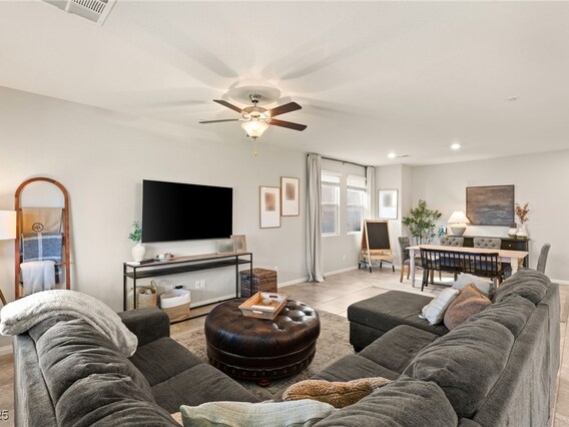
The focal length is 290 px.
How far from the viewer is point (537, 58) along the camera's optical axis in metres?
2.42

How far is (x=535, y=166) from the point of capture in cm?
625

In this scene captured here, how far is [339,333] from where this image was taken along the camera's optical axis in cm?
344

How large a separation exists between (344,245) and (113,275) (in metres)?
5.07

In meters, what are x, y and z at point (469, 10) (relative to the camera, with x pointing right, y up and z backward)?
(1.12, 1.24, -1.84)

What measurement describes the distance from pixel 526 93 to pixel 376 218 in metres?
5.13

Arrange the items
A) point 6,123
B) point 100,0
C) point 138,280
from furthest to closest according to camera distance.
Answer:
1. point 138,280
2. point 6,123
3. point 100,0

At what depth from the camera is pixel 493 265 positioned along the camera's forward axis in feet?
15.5

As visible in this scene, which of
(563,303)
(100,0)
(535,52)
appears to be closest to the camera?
(100,0)

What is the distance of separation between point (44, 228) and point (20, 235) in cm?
21

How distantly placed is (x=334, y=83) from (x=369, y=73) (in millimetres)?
331

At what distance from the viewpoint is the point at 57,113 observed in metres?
3.12

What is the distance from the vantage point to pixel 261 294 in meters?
3.04

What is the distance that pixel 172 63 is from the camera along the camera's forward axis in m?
2.39

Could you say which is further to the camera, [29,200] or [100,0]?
[29,200]

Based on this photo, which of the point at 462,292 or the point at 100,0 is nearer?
the point at 100,0

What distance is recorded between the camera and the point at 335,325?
12.1 ft

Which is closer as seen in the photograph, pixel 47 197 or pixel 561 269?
pixel 47 197

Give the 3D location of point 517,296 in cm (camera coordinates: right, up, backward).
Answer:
(158, -56, -207)

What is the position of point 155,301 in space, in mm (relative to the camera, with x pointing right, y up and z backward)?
(-1618, -1099, -3620)

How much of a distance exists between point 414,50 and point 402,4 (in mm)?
572

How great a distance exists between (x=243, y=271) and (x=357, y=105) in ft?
9.80

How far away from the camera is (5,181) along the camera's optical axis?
282 cm
